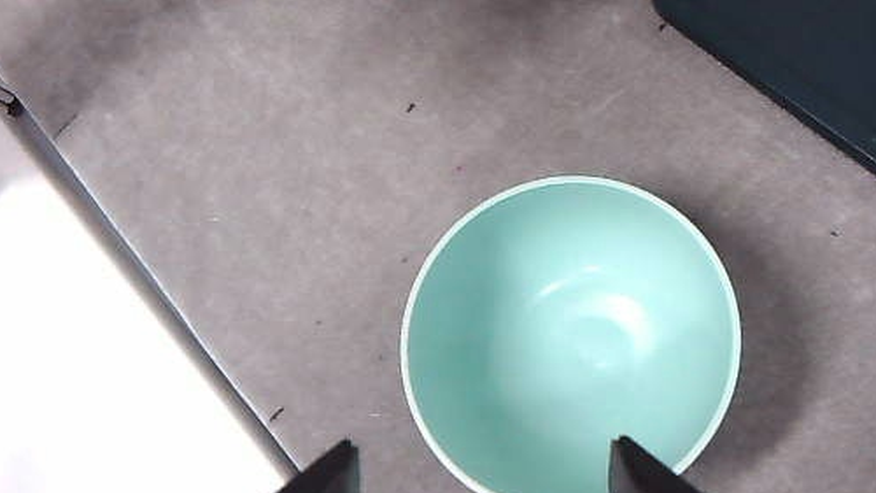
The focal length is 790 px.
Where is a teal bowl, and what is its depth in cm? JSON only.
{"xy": [573, 313], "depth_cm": 33.3}
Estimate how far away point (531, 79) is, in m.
0.367
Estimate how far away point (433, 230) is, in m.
0.363
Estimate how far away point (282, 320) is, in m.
0.374
